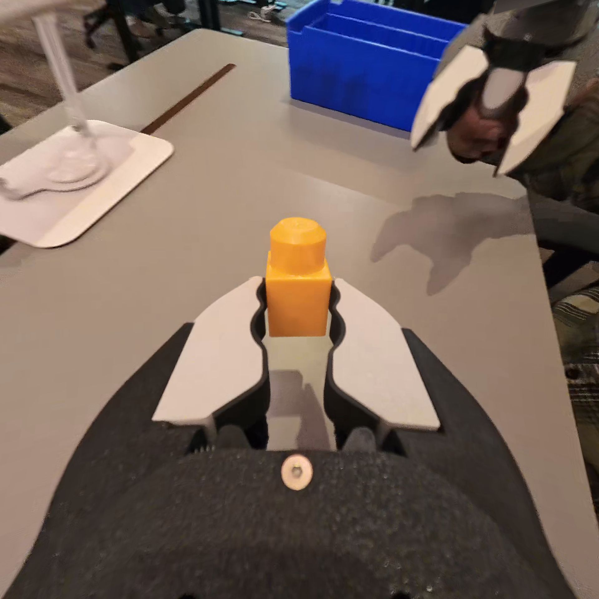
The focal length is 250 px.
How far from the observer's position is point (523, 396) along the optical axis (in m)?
0.231

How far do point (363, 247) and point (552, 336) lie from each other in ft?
0.717

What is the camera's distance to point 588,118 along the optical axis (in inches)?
9.40

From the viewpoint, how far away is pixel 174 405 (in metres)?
0.065

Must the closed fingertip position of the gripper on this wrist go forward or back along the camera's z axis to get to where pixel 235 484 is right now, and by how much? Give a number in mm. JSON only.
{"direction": "back", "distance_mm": 96}

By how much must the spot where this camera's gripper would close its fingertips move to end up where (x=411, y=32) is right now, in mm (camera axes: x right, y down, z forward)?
(218, -508, 344)

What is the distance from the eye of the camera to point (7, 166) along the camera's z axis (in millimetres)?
322

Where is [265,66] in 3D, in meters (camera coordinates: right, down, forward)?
(-0.074, -0.503, 0.543)

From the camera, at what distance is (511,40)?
0.649 ft

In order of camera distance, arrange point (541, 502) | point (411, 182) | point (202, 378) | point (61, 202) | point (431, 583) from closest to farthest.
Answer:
point (431, 583) < point (202, 378) < point (541, 502) < point (61, 202) < point (411, 182)

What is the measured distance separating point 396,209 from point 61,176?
1.421 feet

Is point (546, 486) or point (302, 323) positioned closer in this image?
point (302, 323)

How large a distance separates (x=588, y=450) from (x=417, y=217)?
1.028ft

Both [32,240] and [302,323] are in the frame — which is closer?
[302,323]

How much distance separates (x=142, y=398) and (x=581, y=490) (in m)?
0.319

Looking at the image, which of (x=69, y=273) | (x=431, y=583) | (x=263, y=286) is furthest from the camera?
(x=69, y=273)

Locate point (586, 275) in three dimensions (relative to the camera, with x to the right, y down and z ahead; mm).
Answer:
(1469, -121, 1288)

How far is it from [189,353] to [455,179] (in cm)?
46.7

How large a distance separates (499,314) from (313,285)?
26.4cm

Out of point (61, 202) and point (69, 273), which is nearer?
point (69, 273)

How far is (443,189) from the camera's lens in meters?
0.378

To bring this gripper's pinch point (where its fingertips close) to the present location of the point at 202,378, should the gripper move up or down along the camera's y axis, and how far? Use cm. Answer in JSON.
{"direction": "down", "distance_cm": 3.2}

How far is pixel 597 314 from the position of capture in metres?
0.322

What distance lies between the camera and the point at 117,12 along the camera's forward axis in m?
1.688

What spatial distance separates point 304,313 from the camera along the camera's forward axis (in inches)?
5.00

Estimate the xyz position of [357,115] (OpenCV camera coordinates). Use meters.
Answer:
(0.107, -0.338, 0.463)

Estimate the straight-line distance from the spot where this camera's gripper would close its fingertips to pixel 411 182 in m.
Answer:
0.336
